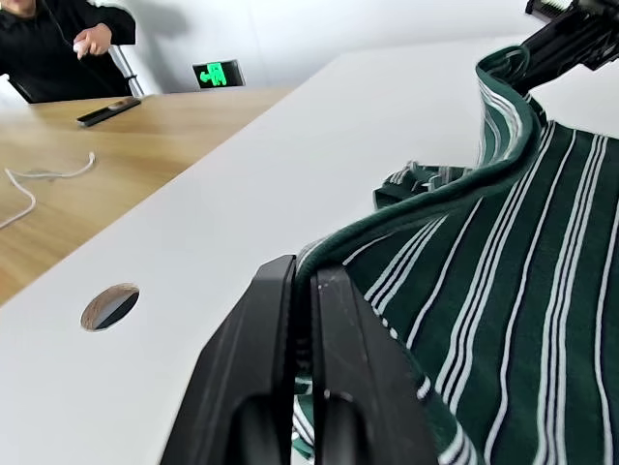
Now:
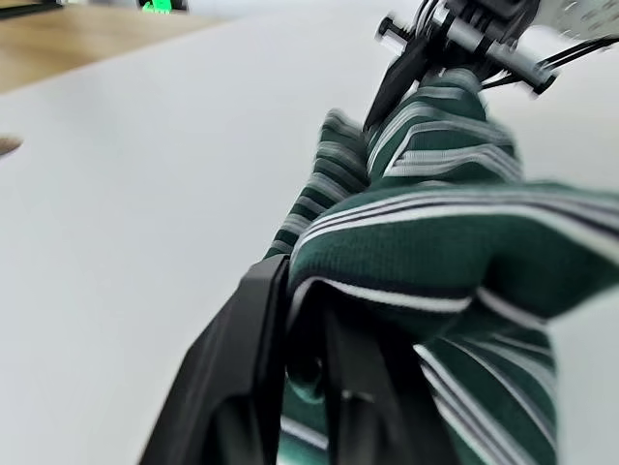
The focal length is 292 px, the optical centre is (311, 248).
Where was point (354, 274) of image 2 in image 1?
moved
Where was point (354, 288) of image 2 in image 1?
moved
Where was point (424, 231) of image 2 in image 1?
moved
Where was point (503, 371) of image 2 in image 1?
moved
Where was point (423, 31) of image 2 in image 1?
moved
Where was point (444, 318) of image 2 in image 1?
on the gripper
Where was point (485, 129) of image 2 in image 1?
moved
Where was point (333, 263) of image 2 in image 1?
moved
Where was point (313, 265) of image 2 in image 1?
on the gripper
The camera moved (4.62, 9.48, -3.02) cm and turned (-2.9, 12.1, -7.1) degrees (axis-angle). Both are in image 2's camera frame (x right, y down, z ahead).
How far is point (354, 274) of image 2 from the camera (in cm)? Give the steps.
In image 1: it moved, so can't triangulate
Estimated depth ≈ 6.3 cm
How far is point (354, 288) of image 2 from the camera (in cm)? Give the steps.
In image 1: it moved, so can't triangulate
Estimated depth ≈ 6.3 cm
